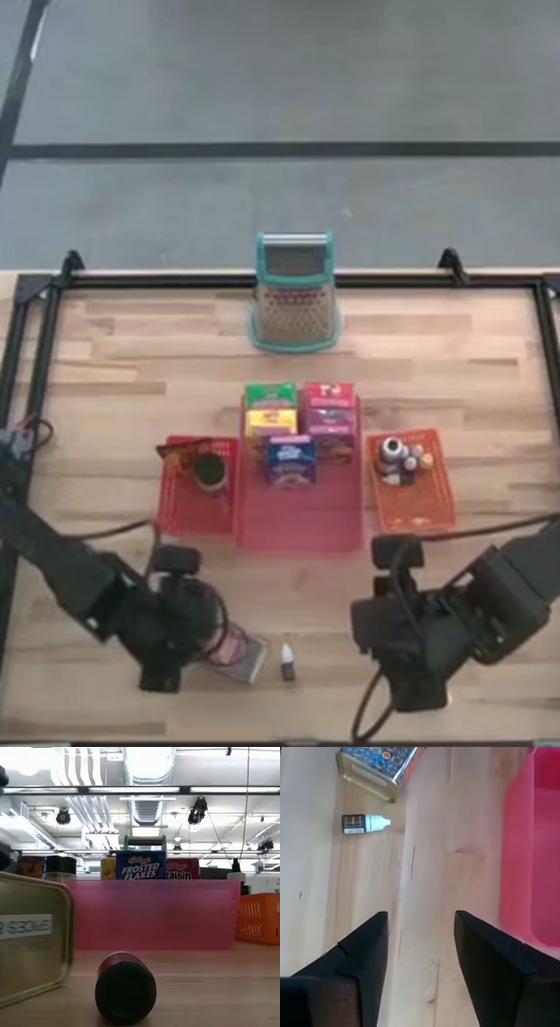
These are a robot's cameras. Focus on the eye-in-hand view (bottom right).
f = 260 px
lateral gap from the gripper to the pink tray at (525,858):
Right by 9 centimetres.
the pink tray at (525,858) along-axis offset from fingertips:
12 centimetres.
